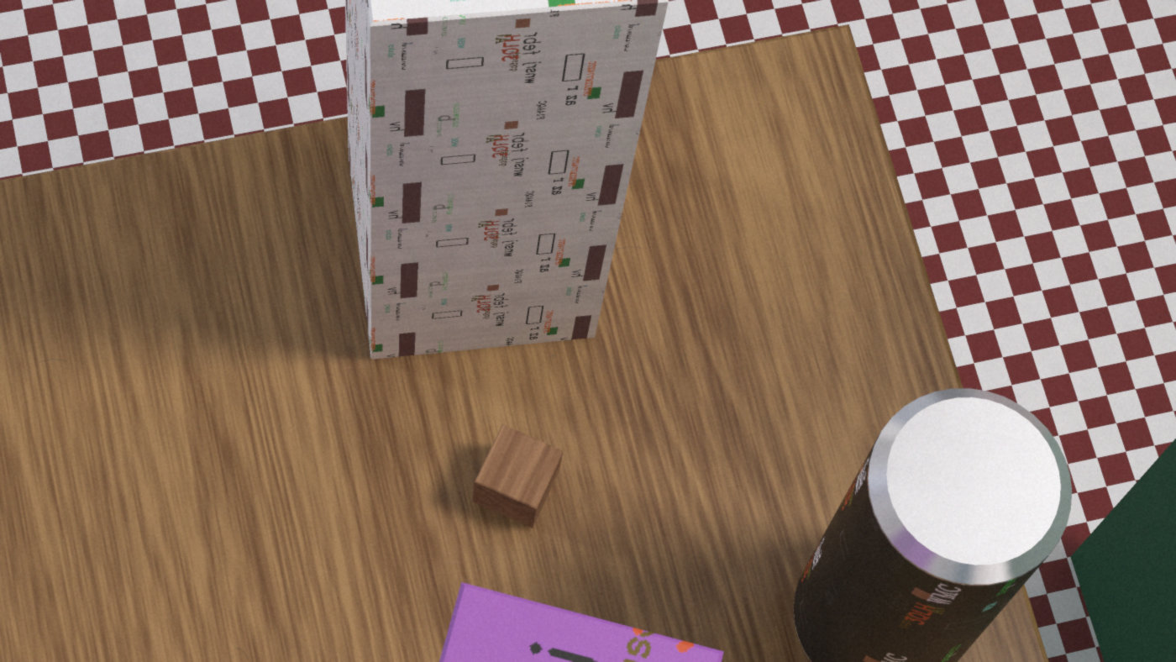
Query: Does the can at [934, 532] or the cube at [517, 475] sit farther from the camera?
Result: cube
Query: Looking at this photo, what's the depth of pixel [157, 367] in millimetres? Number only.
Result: 787
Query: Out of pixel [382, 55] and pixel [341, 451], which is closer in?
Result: pixel [382, 55]
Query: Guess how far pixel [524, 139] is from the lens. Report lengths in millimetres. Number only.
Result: 660
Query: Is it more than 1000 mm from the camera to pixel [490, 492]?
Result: No
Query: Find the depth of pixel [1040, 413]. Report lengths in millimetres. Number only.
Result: 1773
